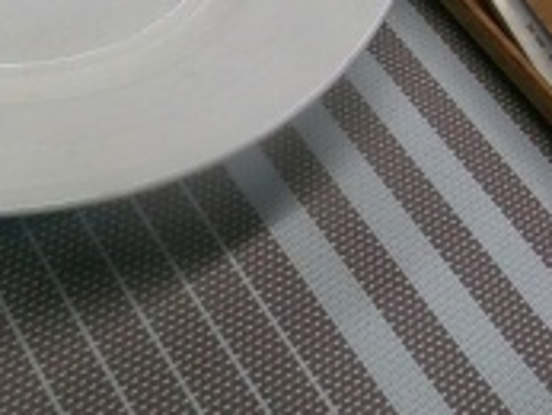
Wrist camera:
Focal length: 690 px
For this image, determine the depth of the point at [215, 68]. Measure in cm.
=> 15.4
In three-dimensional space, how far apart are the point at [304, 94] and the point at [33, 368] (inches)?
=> 3.3
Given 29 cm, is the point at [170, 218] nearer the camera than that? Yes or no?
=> Yes
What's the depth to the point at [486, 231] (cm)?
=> 18.2
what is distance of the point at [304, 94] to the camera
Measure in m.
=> 0.150
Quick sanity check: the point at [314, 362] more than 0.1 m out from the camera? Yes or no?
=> Yes
